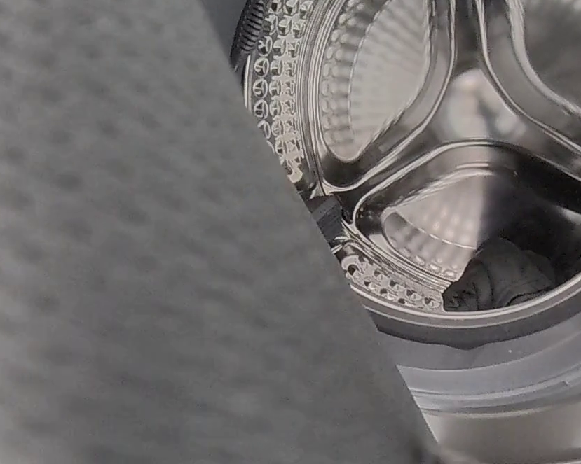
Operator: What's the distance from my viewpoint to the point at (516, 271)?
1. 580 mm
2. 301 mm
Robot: 2
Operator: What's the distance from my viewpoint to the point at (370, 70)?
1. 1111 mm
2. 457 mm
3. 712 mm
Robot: 2
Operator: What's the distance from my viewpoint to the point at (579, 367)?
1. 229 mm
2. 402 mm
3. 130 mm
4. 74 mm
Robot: 3
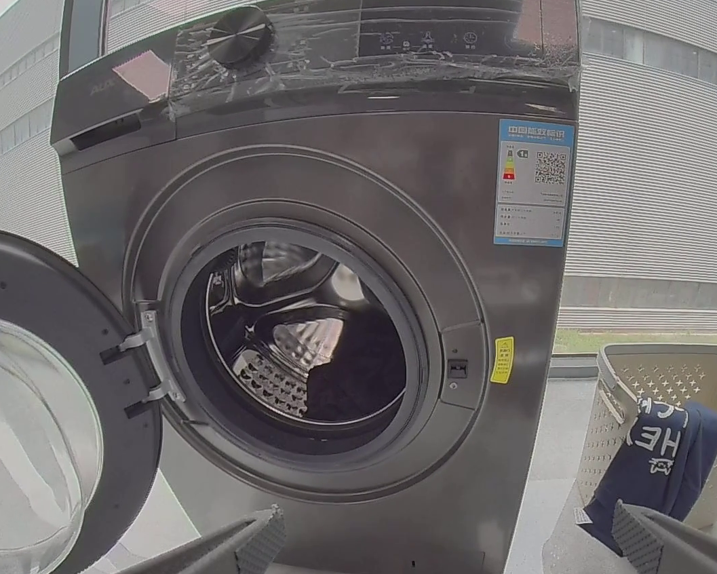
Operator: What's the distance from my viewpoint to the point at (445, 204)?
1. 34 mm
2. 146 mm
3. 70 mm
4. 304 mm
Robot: 4
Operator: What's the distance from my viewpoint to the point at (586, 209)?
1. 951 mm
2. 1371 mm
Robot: 1
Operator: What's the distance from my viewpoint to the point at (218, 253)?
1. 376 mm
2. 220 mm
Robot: 1
